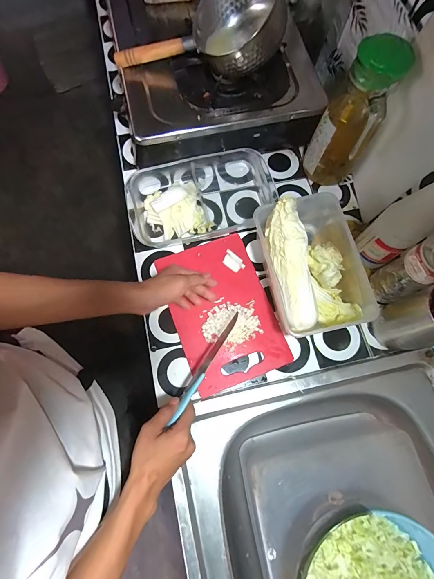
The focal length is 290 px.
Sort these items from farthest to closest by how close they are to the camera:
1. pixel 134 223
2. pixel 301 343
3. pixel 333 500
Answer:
pixel 134 223, pixel 301 343, pixel 333 500

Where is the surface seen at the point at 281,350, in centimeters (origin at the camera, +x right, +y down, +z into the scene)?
(11.8, 11.1, 53.9)

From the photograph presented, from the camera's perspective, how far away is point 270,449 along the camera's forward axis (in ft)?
1.637

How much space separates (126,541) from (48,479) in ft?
0.394

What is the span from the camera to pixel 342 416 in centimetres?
58.3

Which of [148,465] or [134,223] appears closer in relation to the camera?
[148,465]

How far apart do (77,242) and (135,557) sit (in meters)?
1.387

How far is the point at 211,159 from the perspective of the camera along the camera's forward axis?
609 millimetres

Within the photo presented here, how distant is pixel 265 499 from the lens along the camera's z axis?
449 millimetres

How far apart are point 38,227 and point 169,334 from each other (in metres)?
1.374

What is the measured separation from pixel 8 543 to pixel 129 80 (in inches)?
28.40

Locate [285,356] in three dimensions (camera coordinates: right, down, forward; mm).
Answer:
(126, 123, 537)

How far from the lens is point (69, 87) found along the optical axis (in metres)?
1.646

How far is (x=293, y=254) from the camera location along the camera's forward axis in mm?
459

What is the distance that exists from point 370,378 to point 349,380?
1.47 inches

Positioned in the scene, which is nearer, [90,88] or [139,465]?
[139,465]

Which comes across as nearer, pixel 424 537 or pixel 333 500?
pixel 424 537

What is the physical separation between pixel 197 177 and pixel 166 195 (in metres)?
0.084

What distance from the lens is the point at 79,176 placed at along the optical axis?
5.205ft

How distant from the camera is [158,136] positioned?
1.761 feet

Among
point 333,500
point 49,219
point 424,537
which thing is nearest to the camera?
point 424,537

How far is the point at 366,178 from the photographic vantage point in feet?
1.916

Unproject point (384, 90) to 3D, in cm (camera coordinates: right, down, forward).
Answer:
(24.8, -29.4, 43.4)
